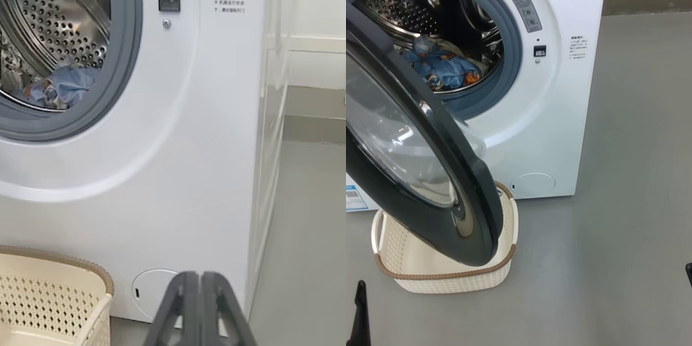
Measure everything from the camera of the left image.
- greater camera distance (the point at (220,38), the point at (25,238)): point at (25,238)
- nearest to cam (the point at (111,200)|the point at (223,139)): point at (223,139)
- the point at (161,218) distance to camera (centimetres): 54.9
